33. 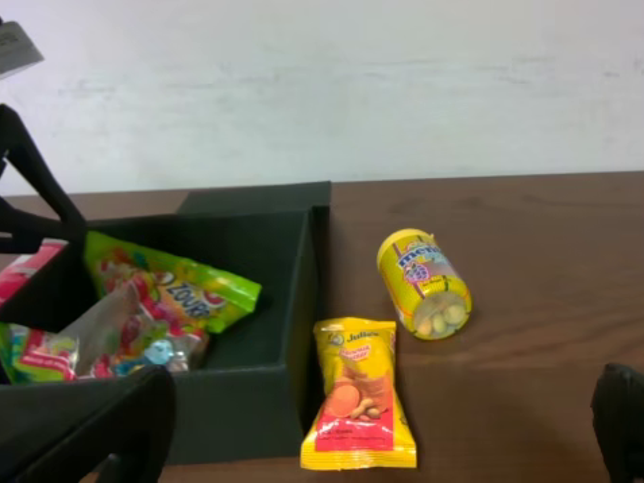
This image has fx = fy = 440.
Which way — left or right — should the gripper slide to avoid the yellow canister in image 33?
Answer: Left.
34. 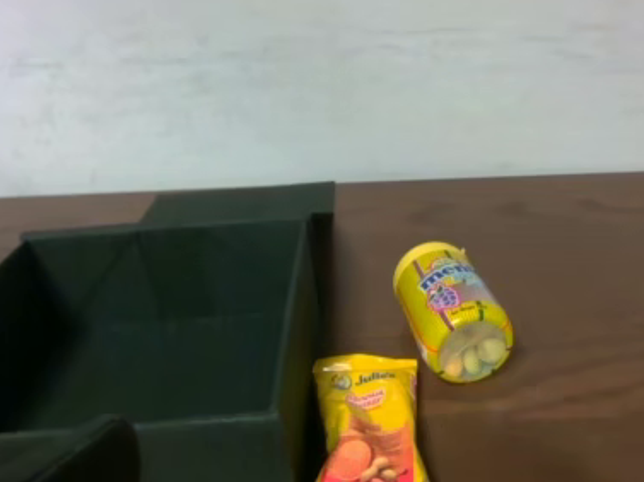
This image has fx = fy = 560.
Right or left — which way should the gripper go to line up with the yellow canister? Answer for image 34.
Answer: Right.
